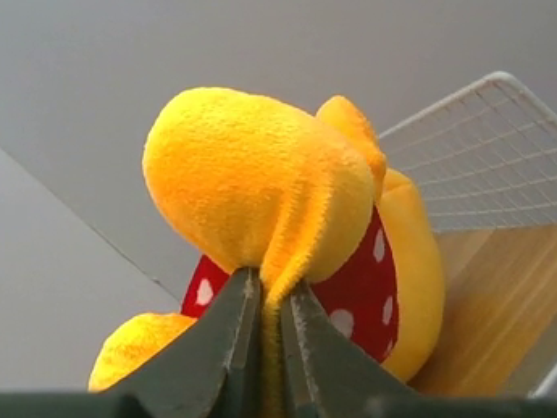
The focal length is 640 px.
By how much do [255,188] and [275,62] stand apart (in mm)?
307

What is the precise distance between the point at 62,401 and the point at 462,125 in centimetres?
36.8

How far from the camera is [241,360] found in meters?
0.092

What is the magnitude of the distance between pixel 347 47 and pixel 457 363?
0.764 feet

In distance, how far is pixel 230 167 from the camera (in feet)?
0.436

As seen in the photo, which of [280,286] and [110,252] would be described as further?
[110,252]

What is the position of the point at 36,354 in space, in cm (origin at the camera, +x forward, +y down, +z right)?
(47.2, 10.9, -18.2)

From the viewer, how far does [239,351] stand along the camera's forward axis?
9.4cm

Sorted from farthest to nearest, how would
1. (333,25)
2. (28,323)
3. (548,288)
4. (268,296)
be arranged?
(28,323) > (333,25) > (548,288) > (268,296)

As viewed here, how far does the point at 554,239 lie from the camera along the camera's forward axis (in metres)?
0.245

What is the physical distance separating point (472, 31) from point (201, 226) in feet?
0.940

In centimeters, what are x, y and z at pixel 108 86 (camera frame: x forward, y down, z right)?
(47.8, -9.3, -12.8)

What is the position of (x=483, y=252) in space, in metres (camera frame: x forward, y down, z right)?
(0.290, 0.020, 0.094)

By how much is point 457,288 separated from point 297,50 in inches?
7.94

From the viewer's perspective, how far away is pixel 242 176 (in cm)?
13.2

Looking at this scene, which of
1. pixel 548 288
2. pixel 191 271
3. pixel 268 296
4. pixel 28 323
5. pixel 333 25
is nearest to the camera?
pixel 268 296

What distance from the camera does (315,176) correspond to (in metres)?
0.133

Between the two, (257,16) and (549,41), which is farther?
(257,16)

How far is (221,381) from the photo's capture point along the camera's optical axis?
8.3 centimetres

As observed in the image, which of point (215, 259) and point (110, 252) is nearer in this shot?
point (215, 259)

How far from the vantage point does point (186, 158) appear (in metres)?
0.134

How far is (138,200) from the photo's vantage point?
525mm
